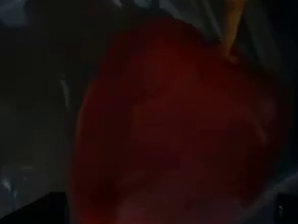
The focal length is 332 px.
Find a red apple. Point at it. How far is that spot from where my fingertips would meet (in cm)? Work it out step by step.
Where the fingertips would meet: at (179, 210), depth ≈ 11.0 cm
Red apple: at (178, 140), depth ≈ 9.6 cm
Ahead = object depth - fingertip depth = 9.6 - 11.0 = -1.4 cm
Right of the fingertips ≈ -0.2 cm
Down from the fingertips ≈ -2.2 cm
Distance = sqrt(ahead^2 + right^2 + down^2) = sqrt((-1.4)^2 + (-0.2)^2 + (-2.2)^2) = 2.6 cm
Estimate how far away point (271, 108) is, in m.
0.10
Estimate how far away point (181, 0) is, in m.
0.14
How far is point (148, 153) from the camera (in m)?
0.10
